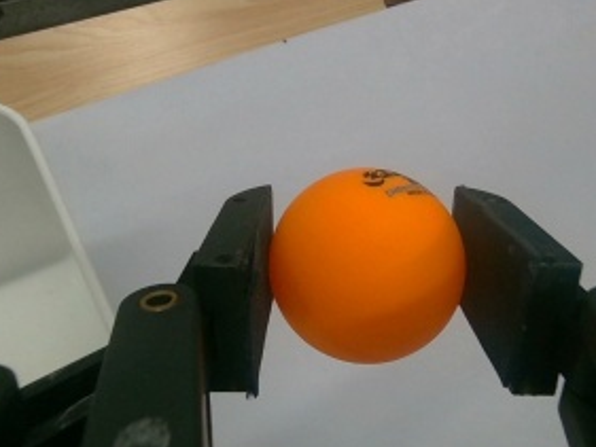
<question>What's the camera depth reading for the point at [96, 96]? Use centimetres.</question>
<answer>31.7 cm</answer>
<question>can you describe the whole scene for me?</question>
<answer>an orange ball with some dark printing near its top is held between two dark gripper fingers. below it is a plain pale surface, with part of a white container at the left. a strip of light wood runs across the top left corner.</answer>
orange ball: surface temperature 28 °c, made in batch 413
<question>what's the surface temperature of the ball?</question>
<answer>28 °c</answer>
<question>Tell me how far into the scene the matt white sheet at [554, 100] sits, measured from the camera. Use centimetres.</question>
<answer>34.4 cm</answer>
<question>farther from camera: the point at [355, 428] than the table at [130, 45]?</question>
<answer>no</answer>
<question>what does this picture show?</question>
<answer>a dark two-fingered gripper is holding an orange ball over a pale surface.</answer>
